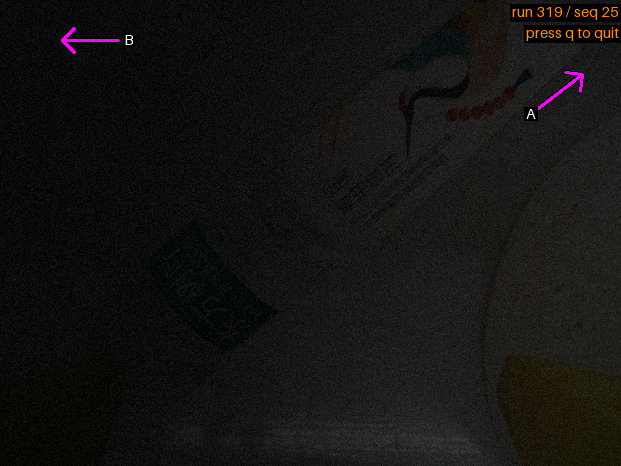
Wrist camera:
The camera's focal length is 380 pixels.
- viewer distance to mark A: 15 centimeters.
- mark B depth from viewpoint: 13 centimeters.
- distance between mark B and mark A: 20 centimeters.
